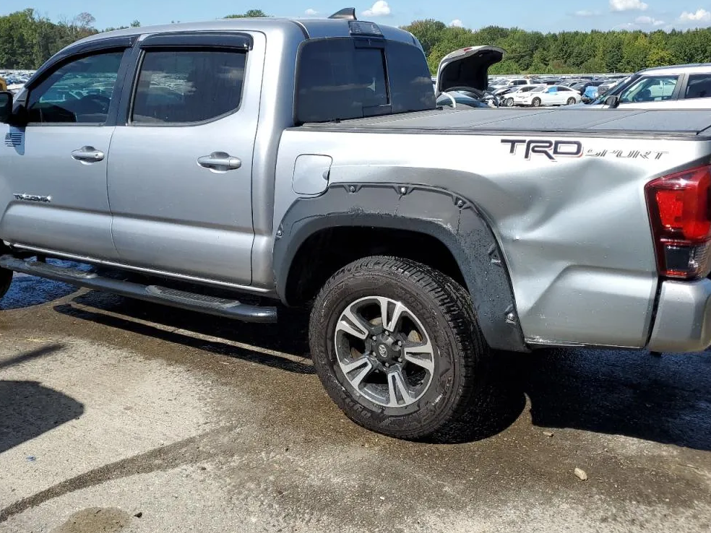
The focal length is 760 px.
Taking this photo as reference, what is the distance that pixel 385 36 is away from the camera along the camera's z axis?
182 inches

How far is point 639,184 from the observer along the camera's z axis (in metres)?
2.80

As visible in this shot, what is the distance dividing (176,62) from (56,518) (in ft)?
7.94

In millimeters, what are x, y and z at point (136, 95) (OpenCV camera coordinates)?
(-1241, -967, 4246)

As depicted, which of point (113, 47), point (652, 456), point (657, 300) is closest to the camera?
point (657, 300)

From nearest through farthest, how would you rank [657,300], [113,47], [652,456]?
[657,300]
[652,456]
[113,47]

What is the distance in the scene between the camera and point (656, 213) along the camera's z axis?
9.17ft

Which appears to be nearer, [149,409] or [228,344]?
[149,409]

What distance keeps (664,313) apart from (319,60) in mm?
2142

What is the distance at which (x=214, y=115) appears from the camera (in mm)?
3922

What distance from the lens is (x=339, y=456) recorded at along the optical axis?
3439 mm

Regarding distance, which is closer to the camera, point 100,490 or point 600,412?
point 100,490

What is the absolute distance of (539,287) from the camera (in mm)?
3057

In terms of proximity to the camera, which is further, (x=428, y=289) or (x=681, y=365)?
(x=681, y=365)

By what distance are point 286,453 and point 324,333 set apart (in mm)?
572

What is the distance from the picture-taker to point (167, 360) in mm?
4564

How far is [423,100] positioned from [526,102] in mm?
43786

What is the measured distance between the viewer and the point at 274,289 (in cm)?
384

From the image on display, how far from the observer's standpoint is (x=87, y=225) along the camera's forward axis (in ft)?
14.7

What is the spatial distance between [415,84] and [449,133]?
1.82 m

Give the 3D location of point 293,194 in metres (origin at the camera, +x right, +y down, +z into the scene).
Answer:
(-0.29, -0.34, 3.59)

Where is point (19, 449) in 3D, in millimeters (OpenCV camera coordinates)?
(-1530, 834, 3459)

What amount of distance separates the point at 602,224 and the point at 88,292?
441 cm
